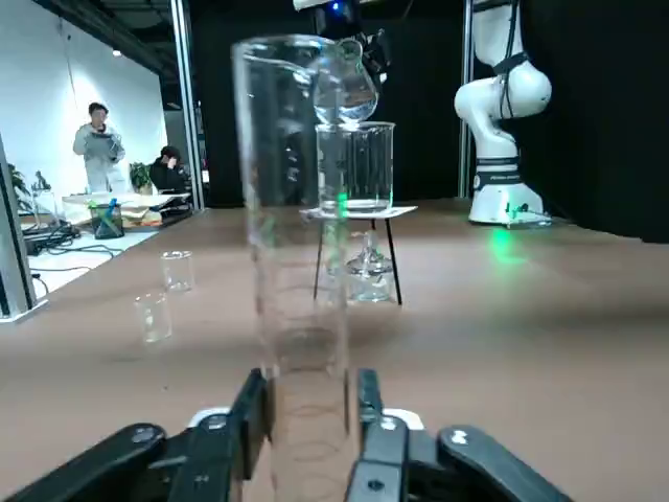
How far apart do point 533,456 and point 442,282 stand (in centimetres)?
39.3

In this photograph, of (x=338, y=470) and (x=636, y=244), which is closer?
(x=338, y=470)

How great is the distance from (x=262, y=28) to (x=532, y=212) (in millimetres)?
1208

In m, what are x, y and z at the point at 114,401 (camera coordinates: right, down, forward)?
(-0.203, 0.132, 0.367)

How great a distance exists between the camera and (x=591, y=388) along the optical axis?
0.36 meters

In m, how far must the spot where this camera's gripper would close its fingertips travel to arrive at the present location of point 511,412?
0.24

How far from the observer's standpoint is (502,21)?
999 mm

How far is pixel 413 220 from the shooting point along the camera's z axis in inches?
50.10

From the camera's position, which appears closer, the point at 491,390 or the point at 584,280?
the point at 491,390

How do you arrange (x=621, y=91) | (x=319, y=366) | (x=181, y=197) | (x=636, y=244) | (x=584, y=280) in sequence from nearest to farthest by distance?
(x=319, y=366), (x=584, y=280), (x=636, y=244), (x=621, y=91), (x=181, y=197)

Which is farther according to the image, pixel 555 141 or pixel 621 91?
pixel 555 141

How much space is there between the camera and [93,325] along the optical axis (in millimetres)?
543

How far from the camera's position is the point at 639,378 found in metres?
0.37

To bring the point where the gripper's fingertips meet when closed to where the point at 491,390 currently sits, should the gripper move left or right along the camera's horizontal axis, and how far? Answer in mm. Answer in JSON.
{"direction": "right", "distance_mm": 147}

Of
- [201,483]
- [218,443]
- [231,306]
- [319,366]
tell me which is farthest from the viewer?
[231,306]

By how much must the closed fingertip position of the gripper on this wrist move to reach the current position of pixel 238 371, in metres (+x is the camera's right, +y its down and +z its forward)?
(-0.091, 0.066, 0.255)

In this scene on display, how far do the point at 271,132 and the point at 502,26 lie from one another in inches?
44.51

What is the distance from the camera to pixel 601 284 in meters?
0.62

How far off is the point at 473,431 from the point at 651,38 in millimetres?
1074

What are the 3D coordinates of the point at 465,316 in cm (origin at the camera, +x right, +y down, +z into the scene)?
(16.7, 7.7, 52.4)

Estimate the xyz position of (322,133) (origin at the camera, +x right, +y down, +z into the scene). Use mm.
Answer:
(-4, -33, 109)

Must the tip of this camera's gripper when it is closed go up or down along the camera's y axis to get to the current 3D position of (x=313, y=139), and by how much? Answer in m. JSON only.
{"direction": "up", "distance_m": 0.082}

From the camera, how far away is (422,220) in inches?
49.81

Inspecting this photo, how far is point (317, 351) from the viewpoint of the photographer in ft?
0.41

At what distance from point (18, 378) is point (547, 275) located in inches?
28.90

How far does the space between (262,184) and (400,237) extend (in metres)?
0.92

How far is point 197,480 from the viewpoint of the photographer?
79mm
